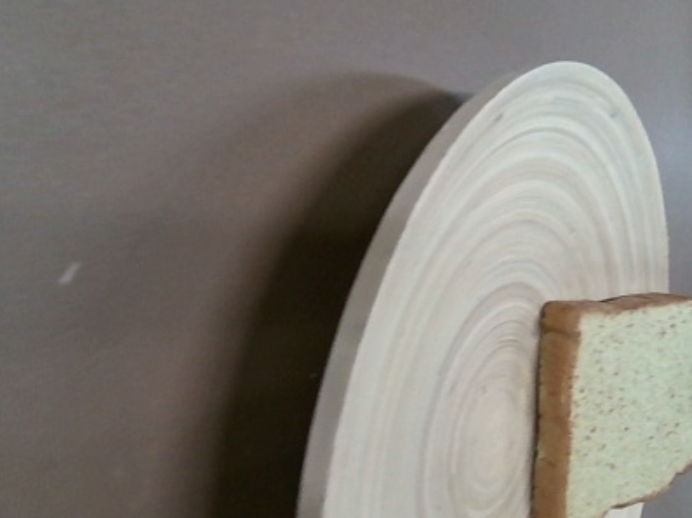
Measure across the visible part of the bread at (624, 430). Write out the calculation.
Actual size ≈ 10.8 cm
Edges: (620, 508), (631, 296)
Size in the image = sqrt((631 - 620)^2 + (508 - 296)^2) = 212 px
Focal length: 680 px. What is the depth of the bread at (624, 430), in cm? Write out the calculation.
Distance = focal length * actual size / size in the image = 680 * 10.8 / 212 = 34.6 cm
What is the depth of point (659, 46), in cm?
44.7
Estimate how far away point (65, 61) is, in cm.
13.7
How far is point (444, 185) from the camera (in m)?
0.181
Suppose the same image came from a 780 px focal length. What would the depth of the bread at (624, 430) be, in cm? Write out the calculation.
Distance = focal length * actual size / size in the image = 780 * 10.8 / 212 = 39.7 cm
